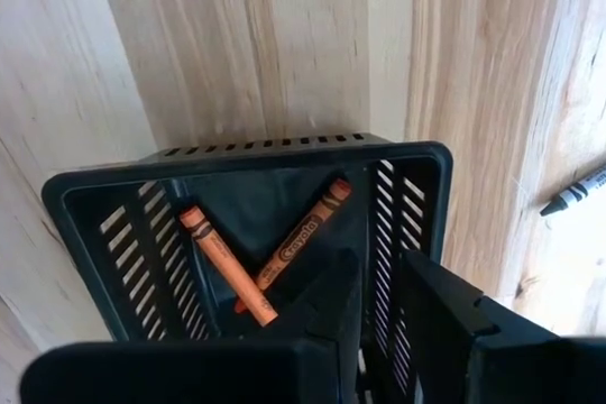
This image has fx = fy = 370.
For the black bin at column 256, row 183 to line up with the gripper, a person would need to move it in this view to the right.
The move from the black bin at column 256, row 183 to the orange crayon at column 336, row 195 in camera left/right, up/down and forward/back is 3.4 cm to the right, 0.5 cm down and 0.3 cm forward.
